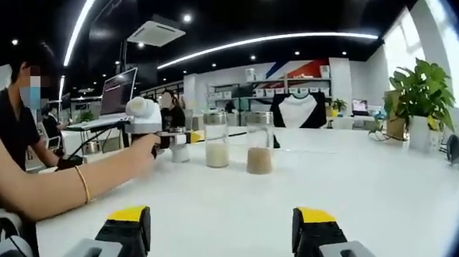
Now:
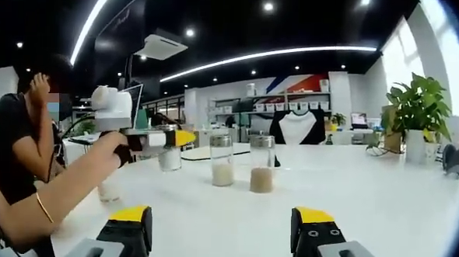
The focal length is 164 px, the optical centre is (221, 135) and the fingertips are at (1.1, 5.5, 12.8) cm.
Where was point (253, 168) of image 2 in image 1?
[249, 149]
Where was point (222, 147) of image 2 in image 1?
[215, 126]
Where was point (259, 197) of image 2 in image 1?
[257, 178]
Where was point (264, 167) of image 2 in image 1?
[262, 147]
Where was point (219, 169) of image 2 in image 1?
[214, 150]
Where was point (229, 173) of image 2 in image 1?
[225, 154]
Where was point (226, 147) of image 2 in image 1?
[220, 126]
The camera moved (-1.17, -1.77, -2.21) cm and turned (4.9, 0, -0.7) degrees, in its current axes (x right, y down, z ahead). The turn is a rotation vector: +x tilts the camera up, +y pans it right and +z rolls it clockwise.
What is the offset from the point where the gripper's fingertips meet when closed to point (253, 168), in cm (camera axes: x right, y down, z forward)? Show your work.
Match in image 1: (249, 149)
Lens distortion: small
Corrected for the turn = (249, 149) rotated by (-4.9, 0, 0.7) degrees = (249, 164)
Disparity in x = 249 − 253 = -4 px, too small to triangulate
Depth ≈ 34.6 cm
Right of the camera ≈ 6.9 cm
Down from the camera ≈ 7.2 cm
From the fingertips = (right, down, depth) − fingertips = (6.9, 7.2, 34.6) − (1.1, 5.5, 12.8) = (5.8, 1.7, 21.8) cm
Between the fingers? no
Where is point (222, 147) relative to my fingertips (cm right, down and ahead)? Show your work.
Match in image 1: (215, 126)
Lens distortion: small
Corrected for the turn = (215, 126) rotated by (-4.9, 0, 0.7) degrees = (215, 140)
Disparity in x = 215 − 222 = -7 px, too small to triangulate
Depth ≈ 37.6 cm
Right of the camera = (x − centre x) × depth ÷ focal length = (222 − 221) × 37.6 ÷ 164 = 0.2 cm
Down from the camera = (y − centre y) × depth ÷ focal length = (147 − 135) × 37.6 ÷ 164 = 2.8 cm
From the fingertips = (right, down, depth) − fingertips = (0.2, 2.8, 37.6) − (1.1, 5.5, 12.8) = (-0.9, -2.7, 24.8) cm
Between the fingers? no
